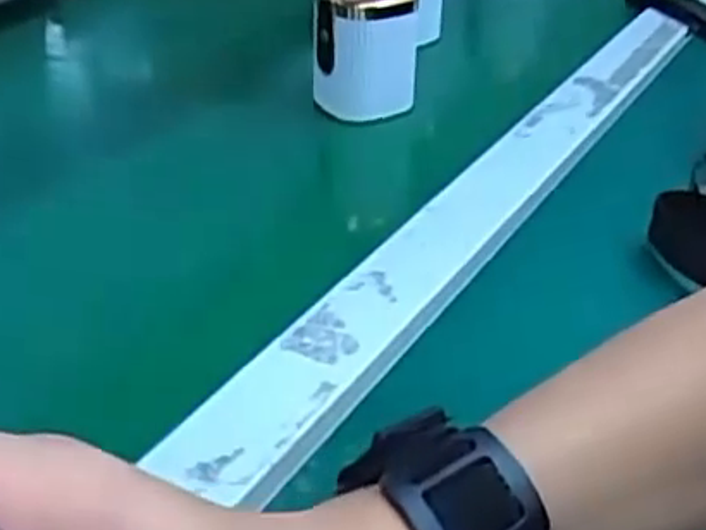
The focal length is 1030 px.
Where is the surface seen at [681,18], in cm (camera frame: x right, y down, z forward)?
(24.3, -18.3, 74.2)

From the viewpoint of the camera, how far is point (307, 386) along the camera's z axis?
1.263 feet

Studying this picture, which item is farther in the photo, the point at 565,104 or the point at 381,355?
the point at 565,104

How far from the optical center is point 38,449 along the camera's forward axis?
21.3cm

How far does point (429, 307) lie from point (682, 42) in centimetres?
37.2

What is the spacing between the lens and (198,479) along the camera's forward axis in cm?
34.6

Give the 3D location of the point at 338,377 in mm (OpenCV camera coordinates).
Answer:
(-5, 42, 390)

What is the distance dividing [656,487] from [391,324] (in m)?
0.15

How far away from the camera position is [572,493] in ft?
0.93

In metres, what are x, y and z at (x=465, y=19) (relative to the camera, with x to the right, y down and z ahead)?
(0.087, -0.190, 0.781)

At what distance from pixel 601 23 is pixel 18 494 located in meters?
0.90

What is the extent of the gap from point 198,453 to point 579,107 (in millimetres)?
348

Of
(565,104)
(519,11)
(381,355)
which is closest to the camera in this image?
(381,355)

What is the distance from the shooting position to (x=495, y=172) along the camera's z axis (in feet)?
1.78

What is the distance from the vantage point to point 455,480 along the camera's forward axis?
0.26 metres

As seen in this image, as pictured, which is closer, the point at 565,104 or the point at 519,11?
the point at 565,104

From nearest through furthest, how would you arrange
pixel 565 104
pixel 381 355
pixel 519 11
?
pixel 381 355
pixel 565 104
pixel 519 11

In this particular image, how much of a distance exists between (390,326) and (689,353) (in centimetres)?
14.0

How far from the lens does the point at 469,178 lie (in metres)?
0.53

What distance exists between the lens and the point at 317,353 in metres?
0.40

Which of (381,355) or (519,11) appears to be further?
(519,11)

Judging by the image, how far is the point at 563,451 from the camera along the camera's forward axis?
0.28 metres

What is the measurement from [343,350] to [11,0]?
0.46 meters
